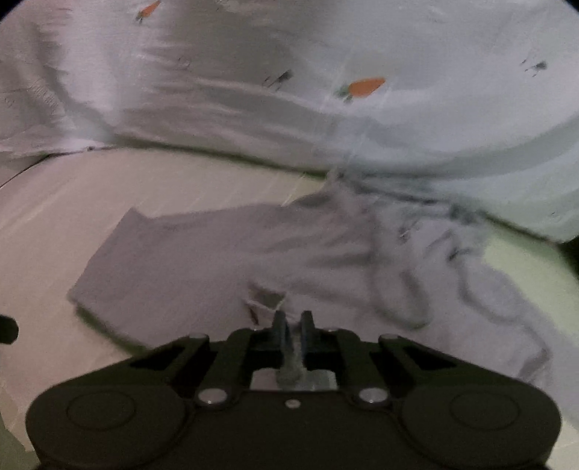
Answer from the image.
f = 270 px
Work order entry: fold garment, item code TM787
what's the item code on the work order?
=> The item code is TM787.
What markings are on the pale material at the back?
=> It has scattered small orange and dark printed marks.
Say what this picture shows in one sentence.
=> A wrist camera view of a rumpled grey garment lying on a pale surface, with a black gripper in the foreground.
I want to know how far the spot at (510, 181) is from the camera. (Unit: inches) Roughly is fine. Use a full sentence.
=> The image puts the spot at (510, 181) at a depth of 13 inches.
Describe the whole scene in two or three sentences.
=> A grey piece of clothing lies wrinkled across a light beige surface. Behind it is a pale sheet with scattered orange and dark printed marks. The black gripper fills the bottom of the view, in front of the cloth.
